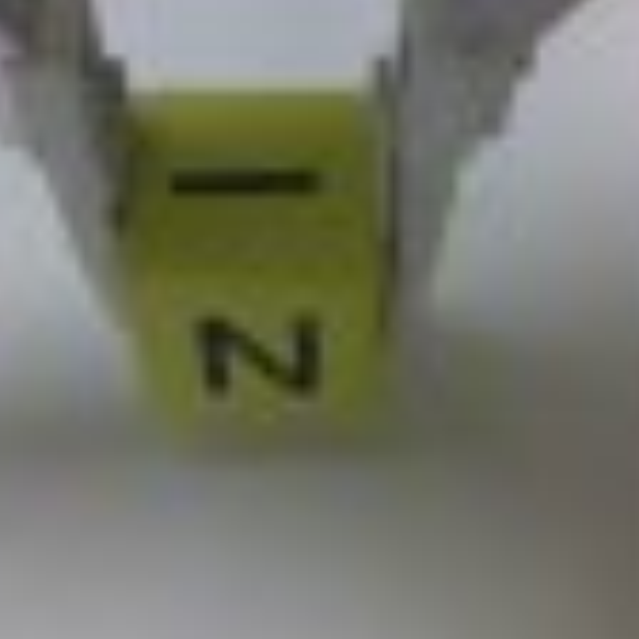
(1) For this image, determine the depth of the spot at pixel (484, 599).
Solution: roughly 17.5 cm
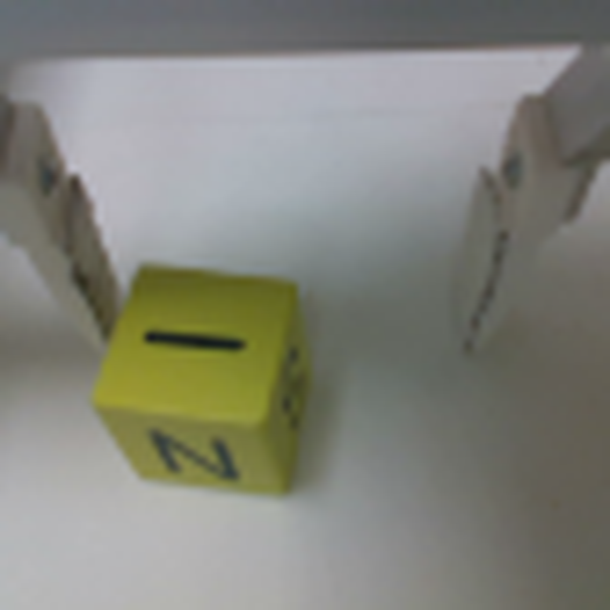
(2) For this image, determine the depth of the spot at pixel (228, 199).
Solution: roughly 21.0 cm
